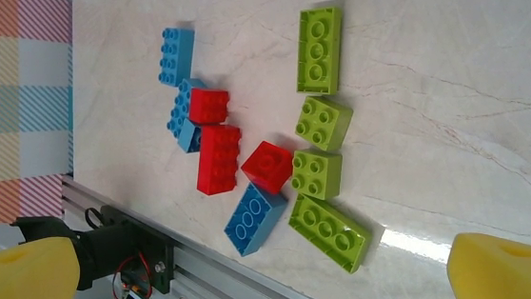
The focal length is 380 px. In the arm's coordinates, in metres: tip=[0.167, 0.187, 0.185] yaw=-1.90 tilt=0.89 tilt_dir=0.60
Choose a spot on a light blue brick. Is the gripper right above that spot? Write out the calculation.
Light blue brick: at (188, 140)
Spot straight below the gripper: (473, 176)
Gap right in the picture ≈ -0.245 m
Gap up in the picture ≈ 0.017 m
Picture right, in the arm's axes = (cos(yaw), sin(yaw)) = (cos(-1.90), sin(-1.90)) = (-0.323, -0.946)
Picture up, in the arm's axes = (-sin(yaw), cos(yaw)) = (0.946, -0.323)
Move = gap right × picture right + gap up × picture up = -0.245 × (-0.323, -0.946) + 0.017 × (0.946, -0.323) = (0.095, 0.226) m
New position = tip + move = (0.167, 0.187) + (0.095, 0.226) = (0.262, 0.413) m
Distance to move = √(0.095² + 0.226²) = 0.245 m
Lined up (within 0.02 m)? 0.245 ≥ 0.02, so no
